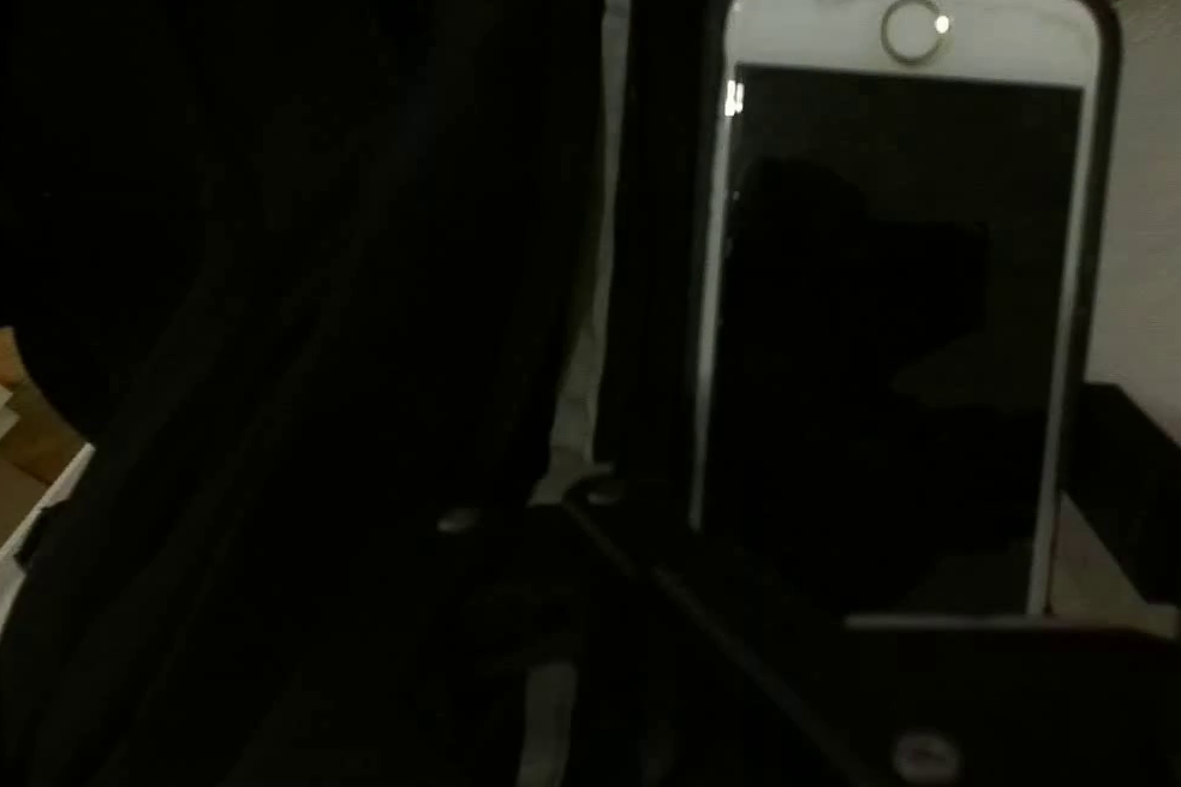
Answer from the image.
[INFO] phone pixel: column 898, row 319
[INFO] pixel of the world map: not in view
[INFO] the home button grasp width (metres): 0.011
